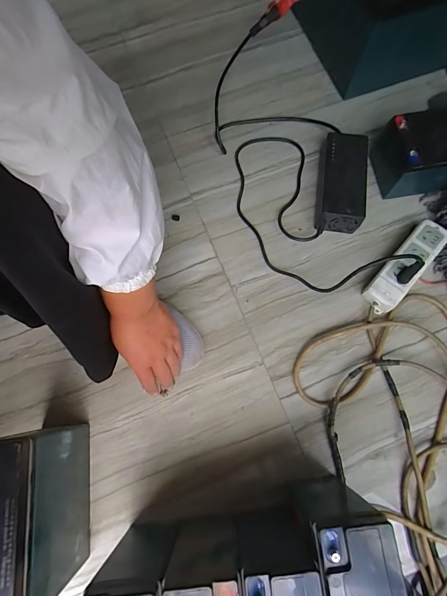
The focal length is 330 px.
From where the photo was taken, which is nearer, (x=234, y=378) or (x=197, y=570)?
(x=197, y=570)

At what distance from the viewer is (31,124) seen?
16.4 cm

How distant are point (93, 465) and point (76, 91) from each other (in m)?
0.489

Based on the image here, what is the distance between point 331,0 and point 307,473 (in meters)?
0.823

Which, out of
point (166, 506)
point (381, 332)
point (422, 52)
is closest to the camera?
point (166, 506)

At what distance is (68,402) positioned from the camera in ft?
1.669

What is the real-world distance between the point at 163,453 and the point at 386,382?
360 millimetres

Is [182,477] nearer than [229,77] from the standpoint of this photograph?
Yes

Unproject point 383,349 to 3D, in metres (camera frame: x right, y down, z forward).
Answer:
(0.257, 0.083, 0.526)

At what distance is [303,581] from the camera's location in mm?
300

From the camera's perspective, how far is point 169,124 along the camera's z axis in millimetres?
659

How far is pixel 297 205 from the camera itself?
0.609 m

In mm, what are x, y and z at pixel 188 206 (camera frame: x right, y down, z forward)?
(-64, -169, 602)

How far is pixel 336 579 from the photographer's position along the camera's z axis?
0.996 feet

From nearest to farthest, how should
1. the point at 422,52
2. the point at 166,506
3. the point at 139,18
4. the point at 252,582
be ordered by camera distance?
the point at 252,582
the point at 166,506
the point at 422,52
the point at 139,18

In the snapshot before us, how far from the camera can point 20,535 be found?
1.040 feet

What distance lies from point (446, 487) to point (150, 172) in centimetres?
58.2

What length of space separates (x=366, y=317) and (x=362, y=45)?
49.4 centimetres

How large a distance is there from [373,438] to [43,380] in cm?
52.0

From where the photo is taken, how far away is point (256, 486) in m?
0.481

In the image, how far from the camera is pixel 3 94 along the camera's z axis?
0.471 ft

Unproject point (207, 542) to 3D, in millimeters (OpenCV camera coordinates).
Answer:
(-19, 285, 381)

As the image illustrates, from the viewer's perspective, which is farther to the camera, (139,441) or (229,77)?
(229,77)
